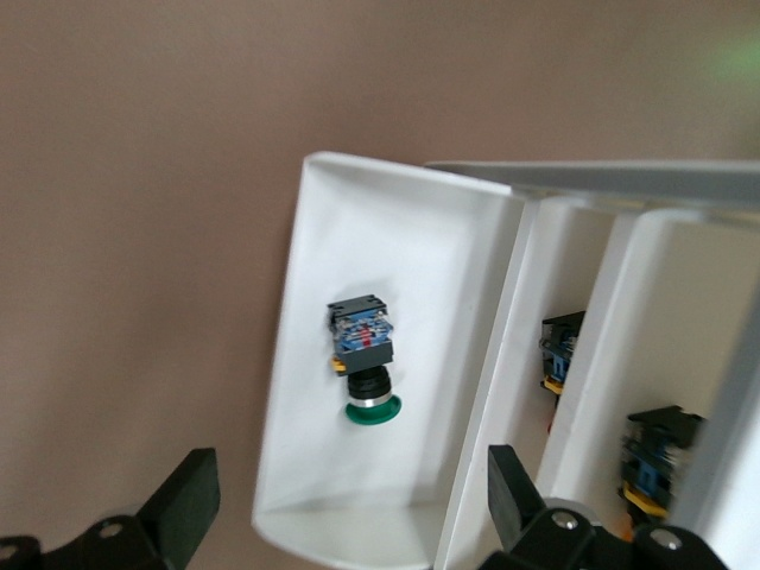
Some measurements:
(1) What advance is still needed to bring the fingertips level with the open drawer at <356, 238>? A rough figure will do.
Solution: 13 cm ahead.
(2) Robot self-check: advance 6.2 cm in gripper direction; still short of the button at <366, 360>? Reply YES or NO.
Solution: YES
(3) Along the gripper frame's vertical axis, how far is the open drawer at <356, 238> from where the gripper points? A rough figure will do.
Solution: Go 8 cm up.
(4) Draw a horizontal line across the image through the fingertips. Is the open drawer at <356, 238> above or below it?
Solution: The open drawer at <356, 238> appears above the fingertips in the image.
